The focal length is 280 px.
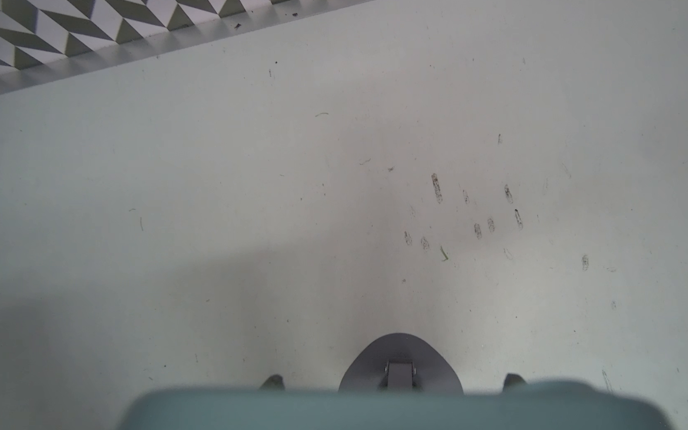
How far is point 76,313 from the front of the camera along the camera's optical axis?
0.245m

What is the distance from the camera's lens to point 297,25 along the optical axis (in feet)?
0.865

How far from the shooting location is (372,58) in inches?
9.37

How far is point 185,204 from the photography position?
0.246m

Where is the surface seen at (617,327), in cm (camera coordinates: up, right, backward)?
(-6.9, 18.0, -15.4)

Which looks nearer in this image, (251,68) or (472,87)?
(472,87)

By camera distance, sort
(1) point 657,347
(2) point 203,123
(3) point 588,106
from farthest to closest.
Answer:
(2) point 203,123
(3) point 588,106
(1) point 657,347

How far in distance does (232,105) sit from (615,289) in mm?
319

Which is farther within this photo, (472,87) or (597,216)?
(472,87)

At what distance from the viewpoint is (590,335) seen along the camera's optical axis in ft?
0.514

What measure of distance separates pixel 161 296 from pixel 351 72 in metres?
0.223

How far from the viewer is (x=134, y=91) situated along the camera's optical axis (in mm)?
284

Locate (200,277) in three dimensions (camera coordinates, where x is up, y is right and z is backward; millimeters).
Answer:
(-47, -107, -228)

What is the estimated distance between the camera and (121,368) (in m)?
0.227

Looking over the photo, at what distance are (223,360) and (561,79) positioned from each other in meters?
0.321

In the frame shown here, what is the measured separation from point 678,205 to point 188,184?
14.39 inches

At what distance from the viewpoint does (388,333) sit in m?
0.186

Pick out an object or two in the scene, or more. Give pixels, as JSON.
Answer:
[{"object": "chevron wall", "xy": [48, 21]}]
